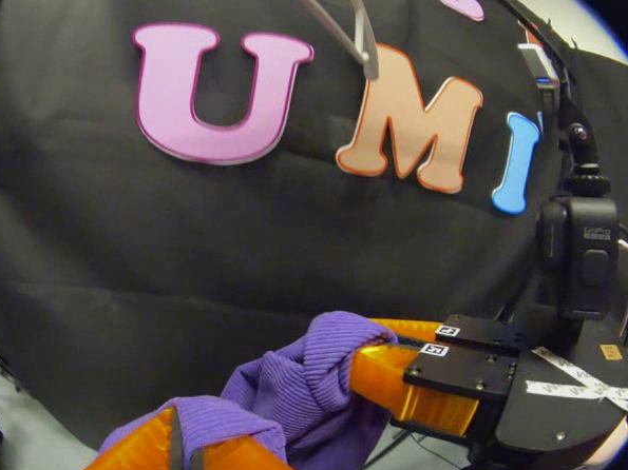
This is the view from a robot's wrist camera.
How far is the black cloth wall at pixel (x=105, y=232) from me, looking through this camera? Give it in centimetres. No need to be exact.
The depth is 48 centimetres.

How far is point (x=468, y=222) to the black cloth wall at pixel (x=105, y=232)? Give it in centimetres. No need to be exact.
Around 74 centimetres.

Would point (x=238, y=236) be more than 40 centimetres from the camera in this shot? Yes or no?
Yes.

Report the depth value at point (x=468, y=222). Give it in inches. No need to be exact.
That's 28 inches.

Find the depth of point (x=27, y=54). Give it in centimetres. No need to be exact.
35 centimetres or so.

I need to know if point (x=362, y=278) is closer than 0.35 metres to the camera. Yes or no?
No.

